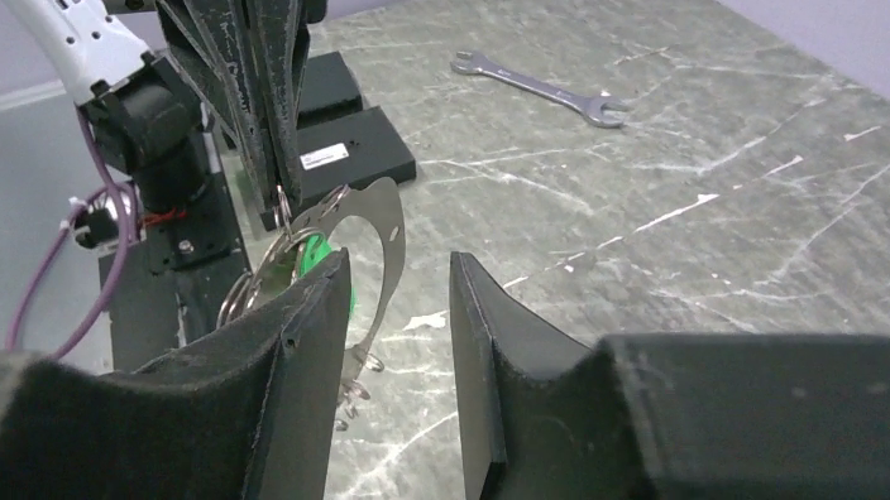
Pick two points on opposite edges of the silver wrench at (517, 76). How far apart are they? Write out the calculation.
True size ~ 20.3 cm
Endpoints: (457, 53), (606, 111)
Size in the image = sqrt((606 - 457)**2 + (111 - 53)**2) = 160 px
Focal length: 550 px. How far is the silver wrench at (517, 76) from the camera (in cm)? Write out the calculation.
Depth = focal length * true size / size in the image = 550 * 20.3 / 160 = 69.8 cm
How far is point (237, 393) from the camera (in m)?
0.062
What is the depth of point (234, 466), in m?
0.062
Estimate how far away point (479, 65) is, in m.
0.686
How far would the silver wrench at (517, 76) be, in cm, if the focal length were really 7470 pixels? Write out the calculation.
Depth = focal length * true size / size in the image = 7470 * 20.3 / 160 = 947.8 cm
